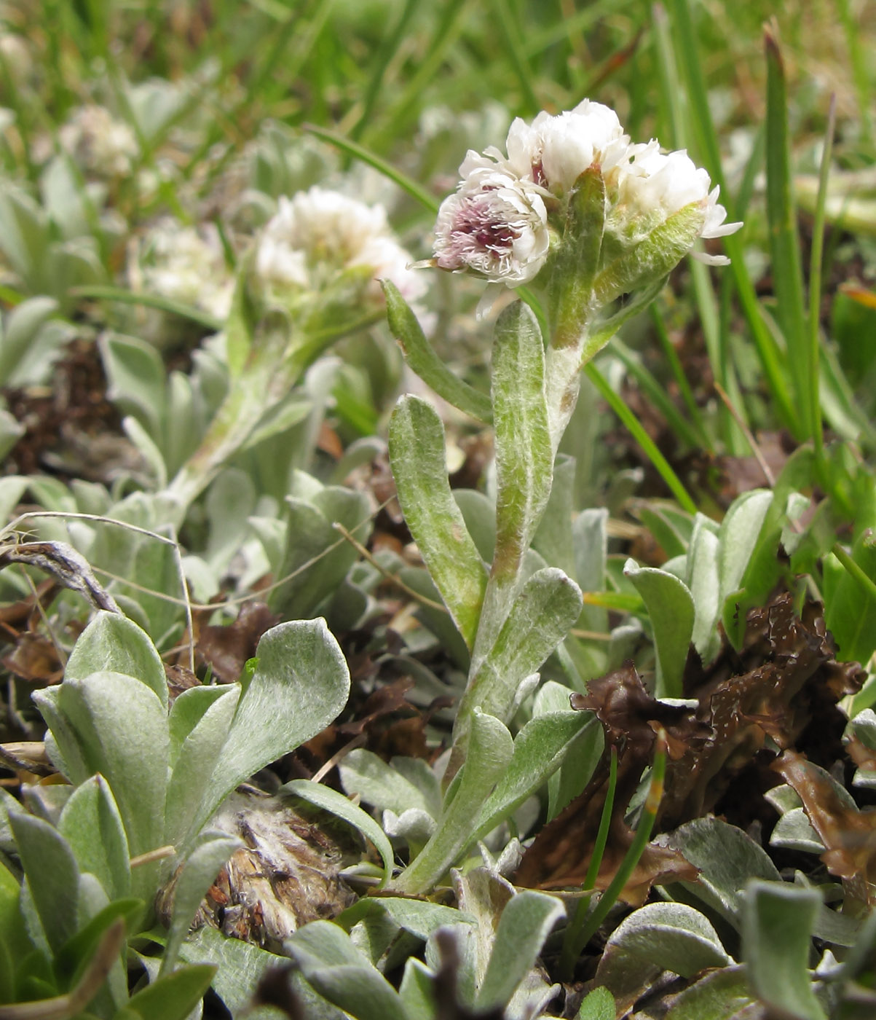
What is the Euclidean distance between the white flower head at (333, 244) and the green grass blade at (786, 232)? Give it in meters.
0.045 metres
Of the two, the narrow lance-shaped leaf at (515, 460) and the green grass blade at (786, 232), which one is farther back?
the green grass blade
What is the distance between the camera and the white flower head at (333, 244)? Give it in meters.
0.145 metres
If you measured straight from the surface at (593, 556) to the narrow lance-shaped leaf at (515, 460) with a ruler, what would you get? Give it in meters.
0.025 metres
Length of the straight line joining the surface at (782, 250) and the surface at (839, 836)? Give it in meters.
0.064 metres
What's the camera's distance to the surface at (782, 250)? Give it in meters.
0.138 metres
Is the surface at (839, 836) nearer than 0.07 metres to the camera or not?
no
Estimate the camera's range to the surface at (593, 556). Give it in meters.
0.123 metres
